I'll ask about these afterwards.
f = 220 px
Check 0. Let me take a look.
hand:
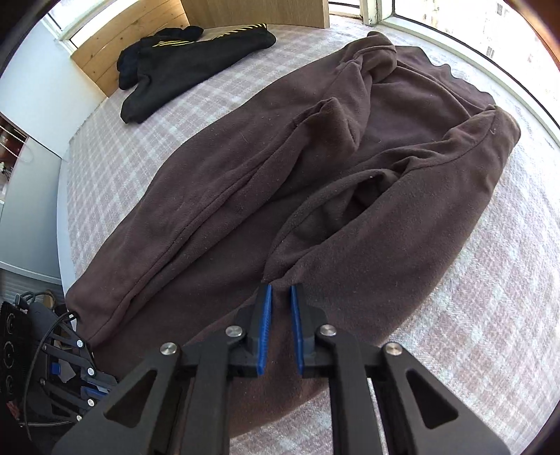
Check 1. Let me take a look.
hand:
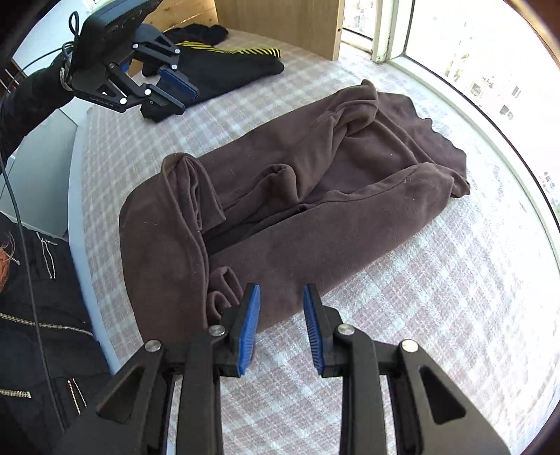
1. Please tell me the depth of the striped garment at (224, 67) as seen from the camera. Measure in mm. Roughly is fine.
388 mm
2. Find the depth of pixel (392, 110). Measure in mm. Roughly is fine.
310 mm
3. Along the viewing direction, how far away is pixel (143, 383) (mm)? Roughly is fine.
47 mm
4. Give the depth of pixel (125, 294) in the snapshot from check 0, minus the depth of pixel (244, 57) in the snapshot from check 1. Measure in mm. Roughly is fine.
-228 mm
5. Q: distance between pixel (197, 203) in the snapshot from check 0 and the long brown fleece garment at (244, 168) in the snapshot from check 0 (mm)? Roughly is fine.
45 mm
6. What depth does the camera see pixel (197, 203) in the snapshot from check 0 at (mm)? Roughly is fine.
155 mm
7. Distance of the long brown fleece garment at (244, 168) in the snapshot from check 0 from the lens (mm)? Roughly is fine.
154 mm
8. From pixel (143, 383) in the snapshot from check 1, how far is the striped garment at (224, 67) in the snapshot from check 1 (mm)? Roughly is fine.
568 mm
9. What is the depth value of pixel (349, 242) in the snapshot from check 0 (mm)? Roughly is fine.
120 mm
